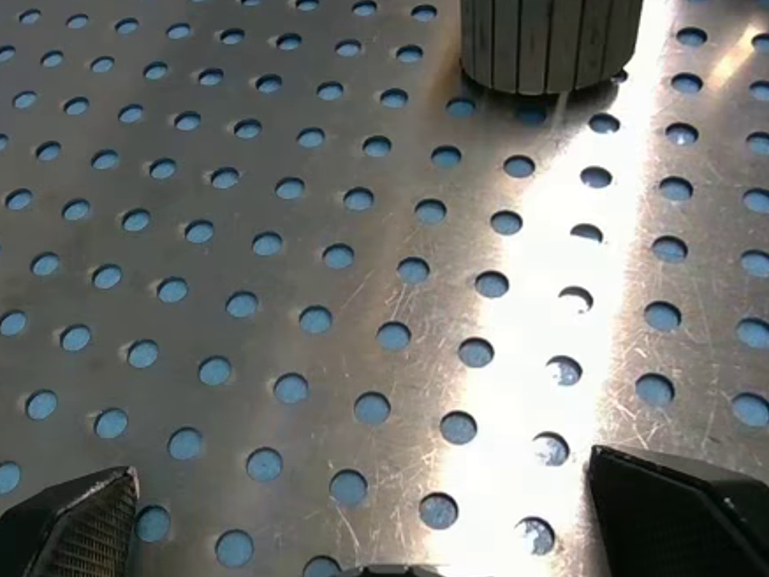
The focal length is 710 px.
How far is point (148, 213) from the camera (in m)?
0.147
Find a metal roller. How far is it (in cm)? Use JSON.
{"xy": [549, 25], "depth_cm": 13.2}
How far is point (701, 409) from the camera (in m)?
0.108
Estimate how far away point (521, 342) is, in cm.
11.8
